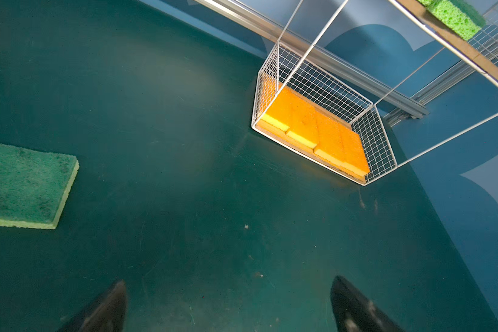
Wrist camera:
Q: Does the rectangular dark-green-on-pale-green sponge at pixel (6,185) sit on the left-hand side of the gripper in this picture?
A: yep
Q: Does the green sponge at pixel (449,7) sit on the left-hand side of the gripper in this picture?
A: nope
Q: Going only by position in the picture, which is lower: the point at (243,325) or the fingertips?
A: In the picture, the point at (243,325) appears lower than the fingertips.
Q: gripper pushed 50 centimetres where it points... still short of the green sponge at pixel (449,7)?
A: nope
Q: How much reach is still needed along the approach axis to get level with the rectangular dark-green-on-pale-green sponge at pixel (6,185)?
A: Looks like 0.093 metres.
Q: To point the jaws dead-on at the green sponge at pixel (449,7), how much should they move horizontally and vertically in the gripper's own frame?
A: It's 0.236 metres right and 0.127 metres up in the gripper's frame.
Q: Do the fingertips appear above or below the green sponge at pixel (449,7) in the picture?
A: The fingertips appear below the green sponge at pixel (449,7) in the picture.
